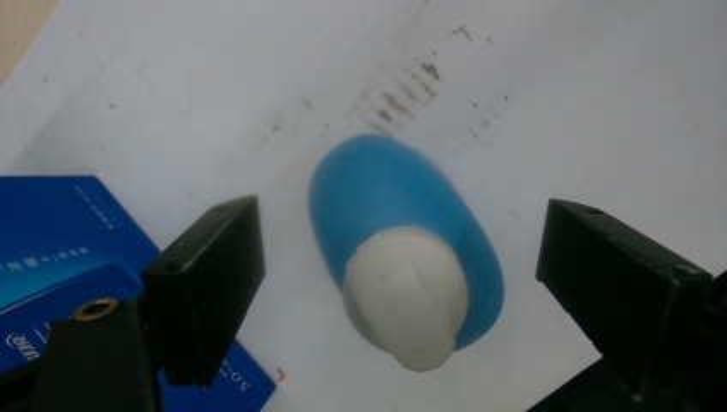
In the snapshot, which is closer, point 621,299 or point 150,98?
point 621,299

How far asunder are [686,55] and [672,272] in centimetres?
25.3

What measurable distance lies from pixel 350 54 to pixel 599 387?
0.998 ft

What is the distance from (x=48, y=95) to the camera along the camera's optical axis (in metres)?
0.32

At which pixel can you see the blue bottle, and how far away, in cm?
[403,232], 10.0 cm

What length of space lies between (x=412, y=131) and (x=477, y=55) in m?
0.07

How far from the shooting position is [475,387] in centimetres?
28.8

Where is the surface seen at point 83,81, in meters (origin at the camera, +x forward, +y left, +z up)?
(0.317, 0.241, 0.107)

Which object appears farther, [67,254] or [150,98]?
[150,98]

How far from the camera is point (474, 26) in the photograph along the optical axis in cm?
25.7

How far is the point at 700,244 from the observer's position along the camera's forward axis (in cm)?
24.9

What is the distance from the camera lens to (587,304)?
8.5cm

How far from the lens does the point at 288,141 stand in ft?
0.95

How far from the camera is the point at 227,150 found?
0.984ft

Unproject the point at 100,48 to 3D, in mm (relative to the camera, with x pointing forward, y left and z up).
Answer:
(310, 221, 132)

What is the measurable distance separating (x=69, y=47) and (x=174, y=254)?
1.156ft

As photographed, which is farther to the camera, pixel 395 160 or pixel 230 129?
pixel 230 129

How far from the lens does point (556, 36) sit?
0.818 ft
